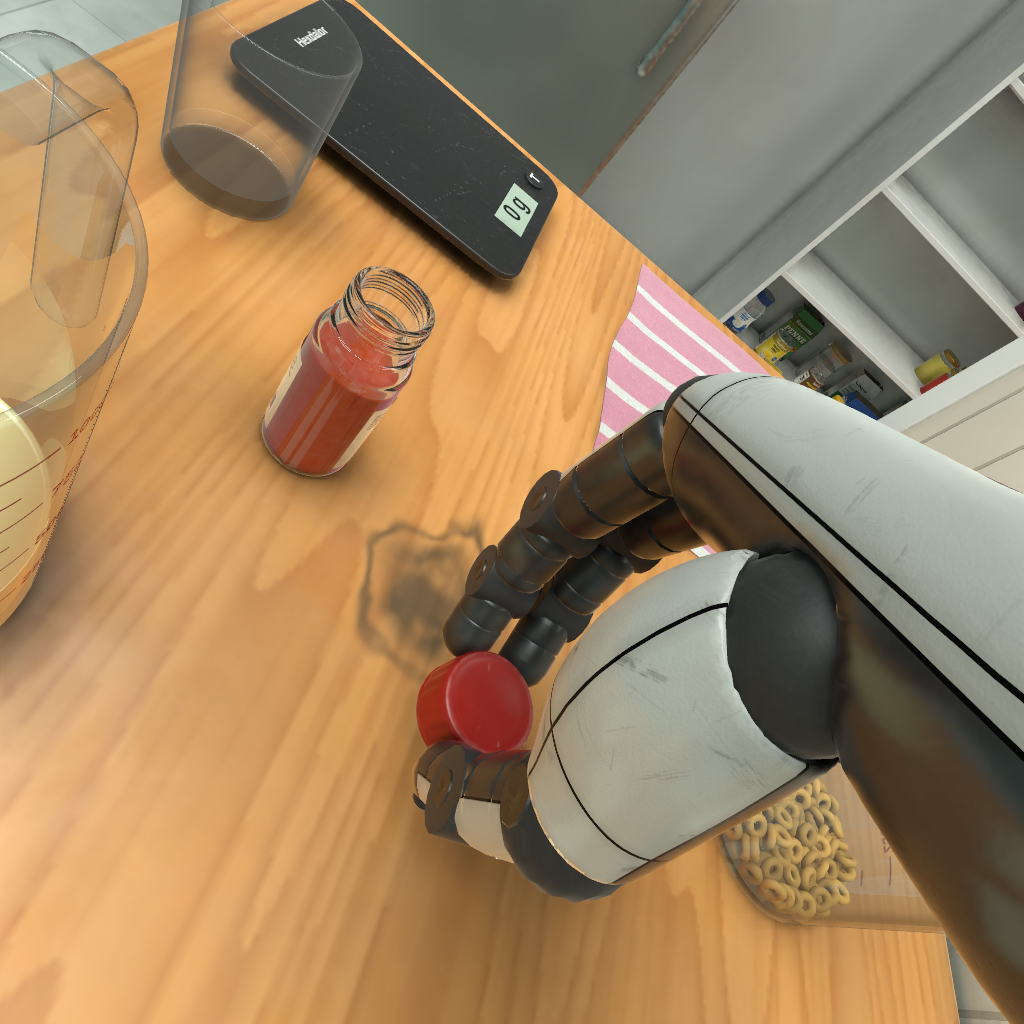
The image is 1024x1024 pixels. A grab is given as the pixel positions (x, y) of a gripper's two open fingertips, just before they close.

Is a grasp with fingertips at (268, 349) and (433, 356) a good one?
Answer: Yes

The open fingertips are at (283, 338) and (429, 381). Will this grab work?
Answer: Yes

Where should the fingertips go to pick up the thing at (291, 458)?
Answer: [[286, 306], [427, 401]]

